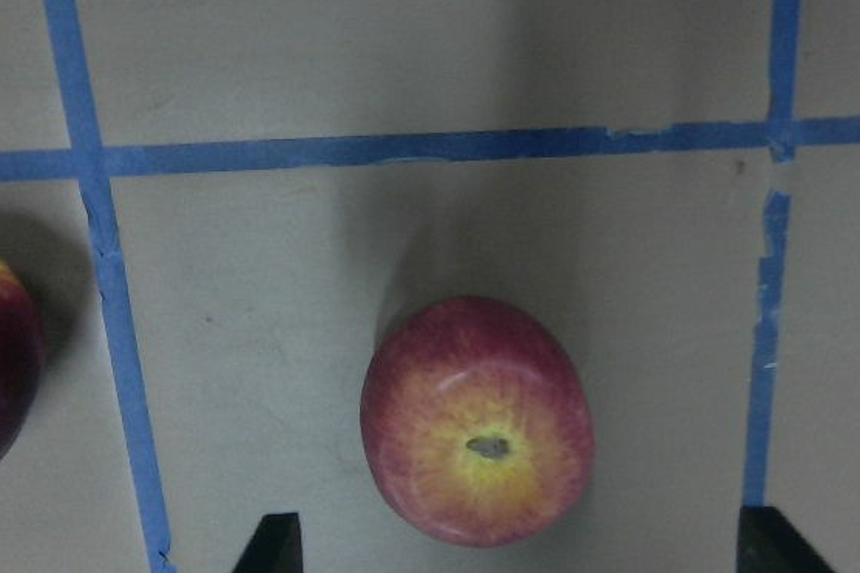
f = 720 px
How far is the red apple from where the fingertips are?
About 5.3 centimeters.
